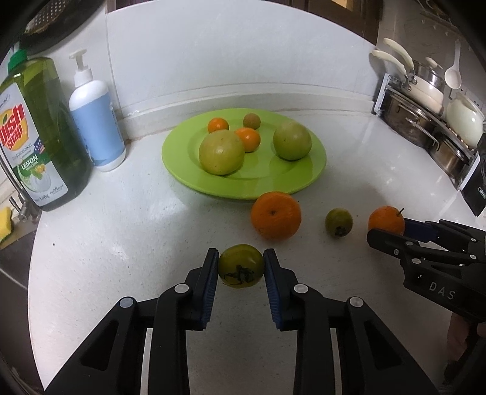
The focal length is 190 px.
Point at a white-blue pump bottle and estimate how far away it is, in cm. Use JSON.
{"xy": [91, 128], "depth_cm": 16.4}
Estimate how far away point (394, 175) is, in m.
0.246
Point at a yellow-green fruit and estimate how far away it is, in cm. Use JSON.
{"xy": [242, 263], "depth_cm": 10.2}
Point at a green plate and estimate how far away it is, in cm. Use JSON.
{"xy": [262, 173], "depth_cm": 21.4}
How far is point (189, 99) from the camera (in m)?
0.283
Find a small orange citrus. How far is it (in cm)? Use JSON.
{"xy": [275, 211], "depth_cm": 14.2}
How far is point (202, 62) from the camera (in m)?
0.241
